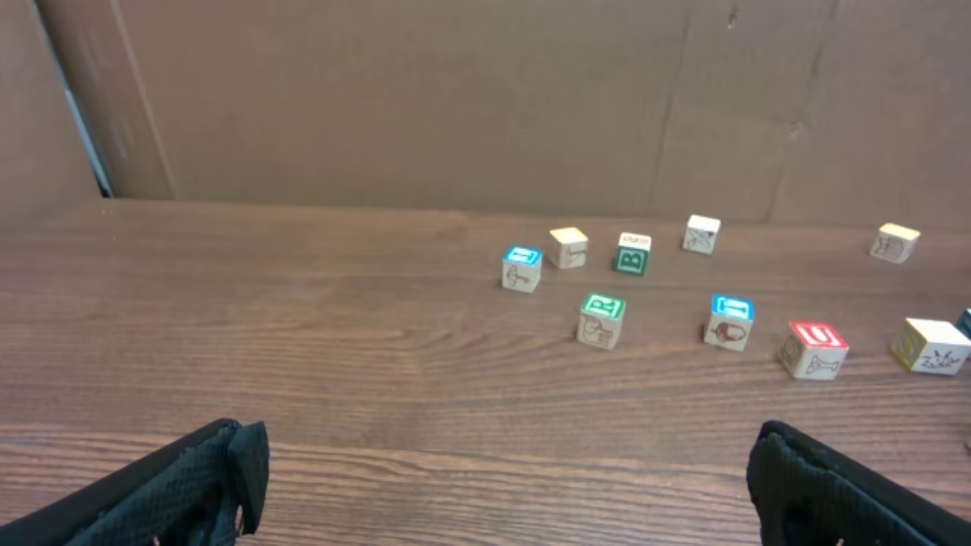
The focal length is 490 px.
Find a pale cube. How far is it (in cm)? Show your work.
Pixel: (813, 349)
Edge pixels: (812, 377), (815, 323)
Apparent size = sqrt((815 - 812)**2 + (377 - 323)**2) = 54 px
True size ~ 4.0 cm
Depth = focal length * true size / apparent size = 490 * 4.0 / 54 = 36.3 cm
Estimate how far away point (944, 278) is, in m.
0.491
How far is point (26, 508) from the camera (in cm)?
26.2
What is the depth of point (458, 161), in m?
0.614
